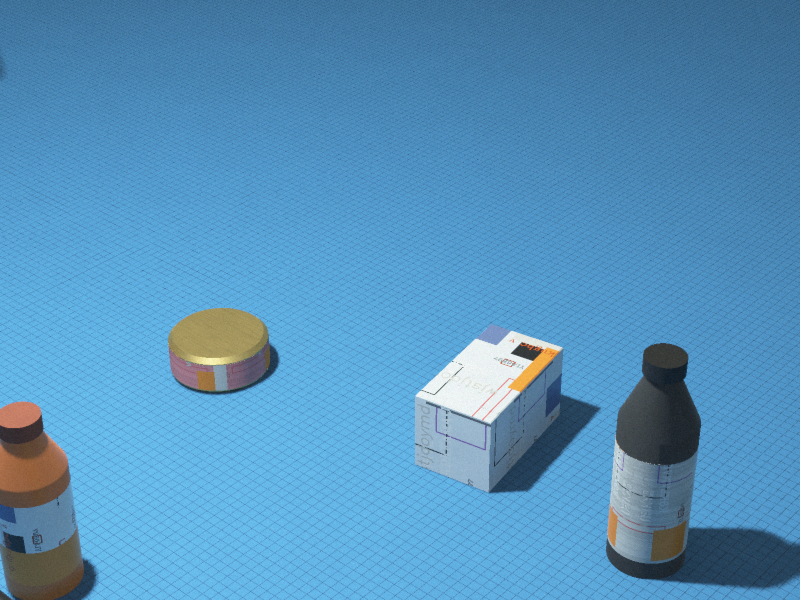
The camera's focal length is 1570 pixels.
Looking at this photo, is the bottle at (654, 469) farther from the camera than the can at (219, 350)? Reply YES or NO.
NO

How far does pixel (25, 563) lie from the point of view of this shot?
Approximately 1.086 meters

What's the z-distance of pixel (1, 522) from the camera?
Approximately 1.073 meters

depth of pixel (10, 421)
Approximately 1.045 meters

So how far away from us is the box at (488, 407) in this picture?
Approximately 1.183 meters

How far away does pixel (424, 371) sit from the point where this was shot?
Approximately 1.341 meters

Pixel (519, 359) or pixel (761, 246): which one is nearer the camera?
Pixel (519, 359)

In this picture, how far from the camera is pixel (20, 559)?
Approximately 1.084 meters

